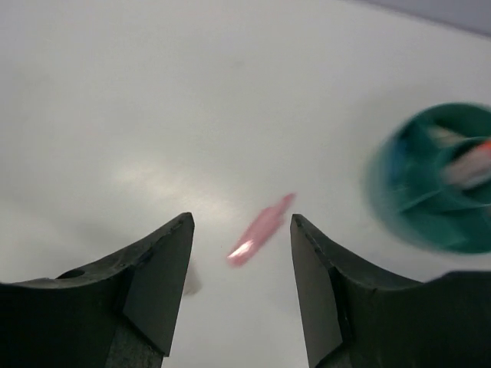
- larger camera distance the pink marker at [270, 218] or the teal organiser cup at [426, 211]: the pink marker
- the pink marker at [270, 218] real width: 3cm
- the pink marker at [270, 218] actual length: 12cm
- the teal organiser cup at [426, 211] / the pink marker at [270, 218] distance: 17cm
